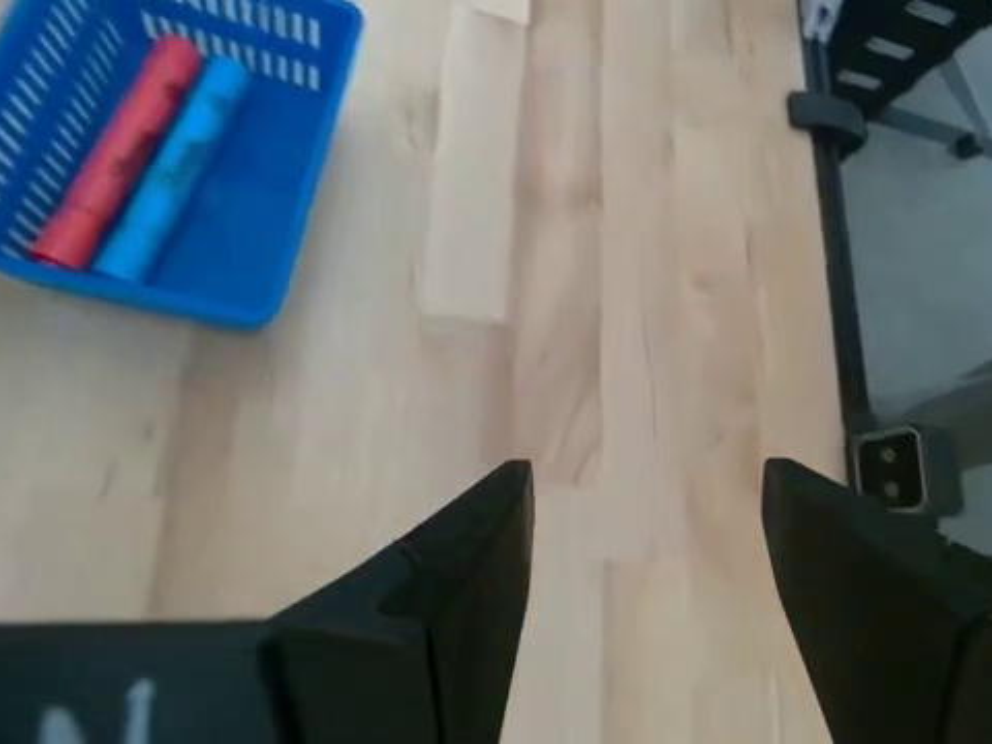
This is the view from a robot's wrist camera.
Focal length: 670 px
If the light blue marker at x=176, y=166 were shoved to the left across the picture, would it head toward the middle or the edge?
Answer:
The edge
Drag the light blue marker at x=176, y=166 horizontally toward the nearest side edge of the frame. Which of its sides is at the front, right or left?
Answer:
Left
